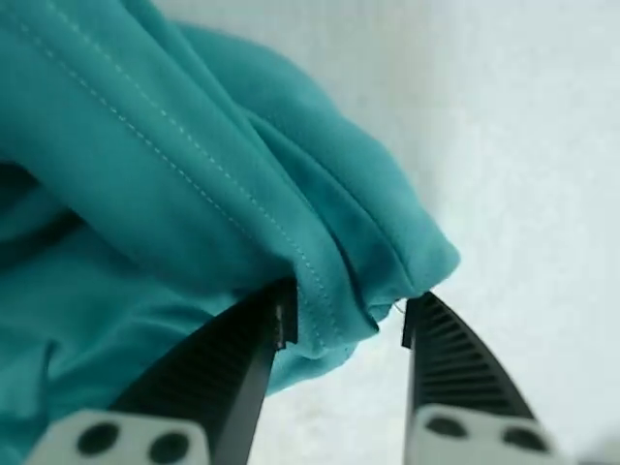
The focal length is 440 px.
Input: Which is more close to camera, the spot at pixel (542,331) or the teal shirt located at (146,174)?
Output: The teal shirt located at (146,174).
Input: Which of the spot at pixel (75,281) and the spot at pixel (195,56) is at the greater distance from the camera?
Output: The spot at pixel (75,281).
Input: depth from camera for the spot at pixel (125,300)
Give it in centimetres. Round it.
Output: Approximately 13 cm.
